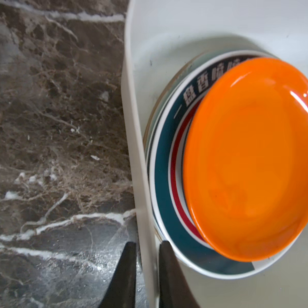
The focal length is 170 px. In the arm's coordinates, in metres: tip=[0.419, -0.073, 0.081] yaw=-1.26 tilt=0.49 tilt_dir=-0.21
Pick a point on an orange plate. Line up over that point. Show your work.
Orange plate: pixel (254, 159)
Spot straight below the gripper: (145, 254)
Error right in the image ≈ 0.106 m
Error up in the image ≈ 0.044 m
Image right, in the arm's axes = (cos(yaw), sin(yaw)) = (cos(-1.26), sin(-1.26)) = (0.306, -0.952)
Image up, in the arm's axes = (-sin(yaw), cos(yaw)) = (0.952, 0.306)
Move = error right * image right + error up * image up = 0.106 * (0.306, -0.952) + 0.044 * (0.952, 0.306) = (0.074, -0.087) m
New position = tip + move = (0.419, -0.073) + (0.074, -0.087) = (0.493, -0.160) m
Distance to move = sqrt(0.074^2 + (-0.087)^2) = 0.114 m
Already lined up (within 0.02 m)? 0.114 >= 0.02, so no
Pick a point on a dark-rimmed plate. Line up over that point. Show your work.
Dark-rimmed plate: pixel (164, 170)
Spot straight below the gripper: (145, 254)
Error right in the image ≈ 0.023 m
Error up in the image ≈ 0.038 m
Image right, in the arm's axes = (cos(yaw), sin(yaw)) = (cos(-1.26), sin(-1.26)) = (0.306, -0.952)
Image up, in the arm's axes = (-sin(yaw), cos(yaw)) = (0.952, 0.306)
Move = error right * image right + error up * image up = 0.023 * (0.306, -0.952) + 0.038 * (0.952, 0.306) = (0.043, -0.010) m
New position = tip + move = (0.419, -0.073) + (0.043, -0.010) = (0.462, -0.083) m
Distance to move = sqrt(0.043^2 + (-0.010)^2) = 0.044 m
Already lined up (within 0.02 m)? 0.044 >= 0.02, so no
